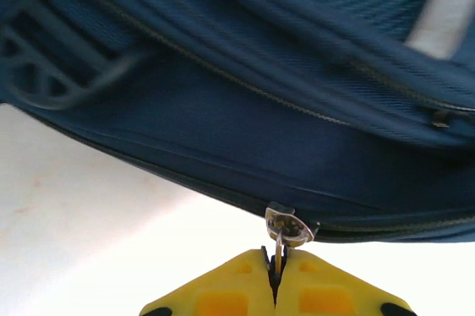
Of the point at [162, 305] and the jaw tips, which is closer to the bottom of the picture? The point at [162, 305].
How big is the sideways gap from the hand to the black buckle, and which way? Left by 0.058 m.
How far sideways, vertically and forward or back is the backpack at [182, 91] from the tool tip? Left by 0.027 m, up by 0.044 m and forward by 0.023 m.
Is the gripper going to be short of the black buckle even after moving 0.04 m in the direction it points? No.
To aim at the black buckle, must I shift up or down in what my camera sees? Up.
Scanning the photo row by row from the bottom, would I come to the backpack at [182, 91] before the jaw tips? No.
